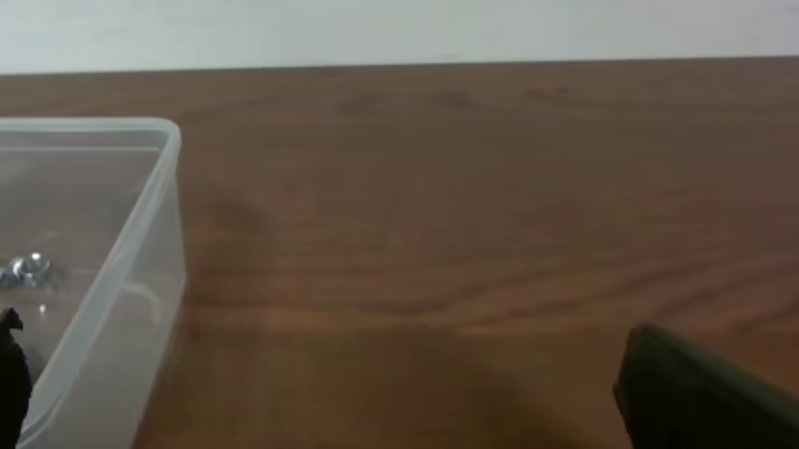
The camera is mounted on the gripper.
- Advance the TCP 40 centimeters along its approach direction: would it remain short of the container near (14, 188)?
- No
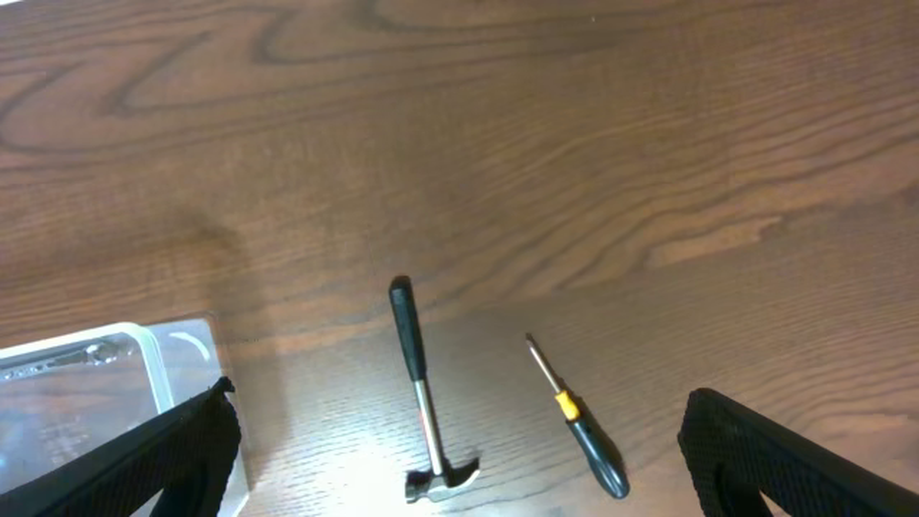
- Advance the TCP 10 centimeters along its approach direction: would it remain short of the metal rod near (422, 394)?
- Yes
